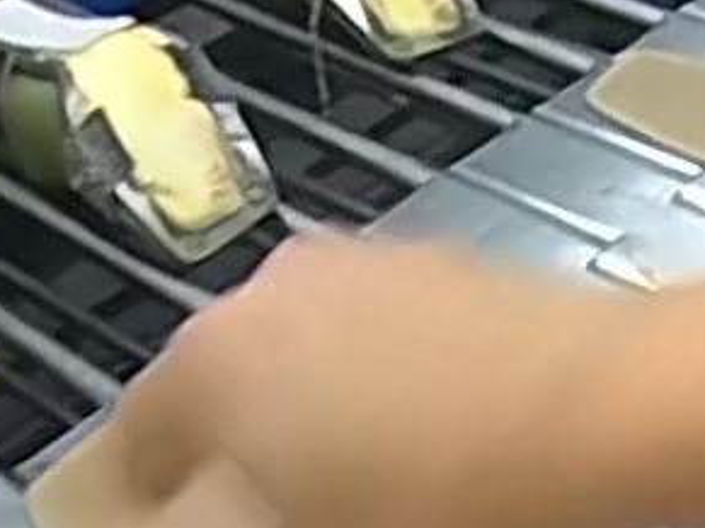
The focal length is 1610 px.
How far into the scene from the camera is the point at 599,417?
27.3 centimetres

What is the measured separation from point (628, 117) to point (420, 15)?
126mm

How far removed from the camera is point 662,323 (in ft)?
0.887

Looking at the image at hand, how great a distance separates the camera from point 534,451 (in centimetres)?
28.0

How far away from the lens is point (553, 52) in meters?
0.836

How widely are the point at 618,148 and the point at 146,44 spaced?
8.95 inches

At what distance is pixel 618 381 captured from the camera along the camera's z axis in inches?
10.70

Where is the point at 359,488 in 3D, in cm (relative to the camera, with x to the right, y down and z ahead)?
(0.1, 4.2, 30.1)

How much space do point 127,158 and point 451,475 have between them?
446 mm

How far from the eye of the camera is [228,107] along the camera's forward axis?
740mm

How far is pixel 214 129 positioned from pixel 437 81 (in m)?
0.134

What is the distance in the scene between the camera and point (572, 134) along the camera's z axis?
771 mm

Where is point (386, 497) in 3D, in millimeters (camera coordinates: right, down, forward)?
(6, 43, 298)

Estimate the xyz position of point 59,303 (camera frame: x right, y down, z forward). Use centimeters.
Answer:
(-19.1, 2.6, 105.3)

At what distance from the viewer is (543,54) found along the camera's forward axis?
2.747 feet

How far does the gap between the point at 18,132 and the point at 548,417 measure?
1.707 feet

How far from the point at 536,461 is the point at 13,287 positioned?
823 millimetres

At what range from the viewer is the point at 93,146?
707 millimetres
